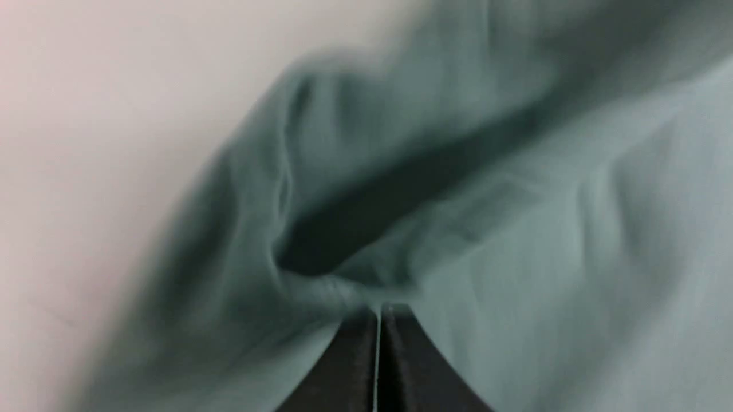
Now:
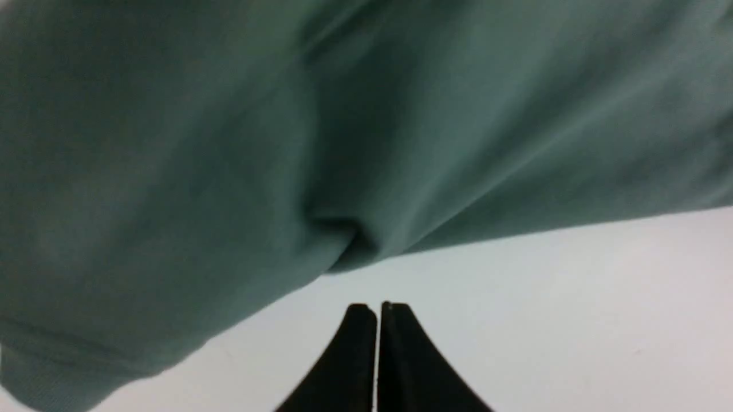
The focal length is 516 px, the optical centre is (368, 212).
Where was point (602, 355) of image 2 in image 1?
out of view
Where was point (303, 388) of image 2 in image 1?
on the gripper
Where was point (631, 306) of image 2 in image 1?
out of view
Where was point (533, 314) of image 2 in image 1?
out of view
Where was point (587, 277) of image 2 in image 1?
out of view
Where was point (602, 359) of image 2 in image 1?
out of view
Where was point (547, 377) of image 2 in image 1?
out of view
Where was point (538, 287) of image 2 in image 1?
out of view
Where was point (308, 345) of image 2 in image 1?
out of view
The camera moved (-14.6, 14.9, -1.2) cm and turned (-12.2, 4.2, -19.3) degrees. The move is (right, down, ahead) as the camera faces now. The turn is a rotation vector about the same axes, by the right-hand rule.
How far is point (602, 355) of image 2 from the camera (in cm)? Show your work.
Same point in image 1: out of view, so can't triangulate
Depth by eye ≈ 26.0 cm
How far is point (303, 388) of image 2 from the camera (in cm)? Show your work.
Same point in image 1: it moves with the camera, so can't triangulate
Depth by eye ≈ 8.0 cm
